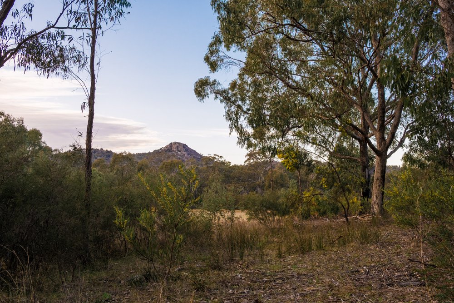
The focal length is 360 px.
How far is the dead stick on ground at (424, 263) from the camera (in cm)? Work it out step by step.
Opposite edges: (407, 259), (436, 267)
Real size ≈ 39.5 cm
Apparent size = sqrt((436 - 407)^2 + (267 - 259)^2) = 30 px
Depth = focal length * real size / apparent size = 360 * 39.5 / 30 = 474.0 cm
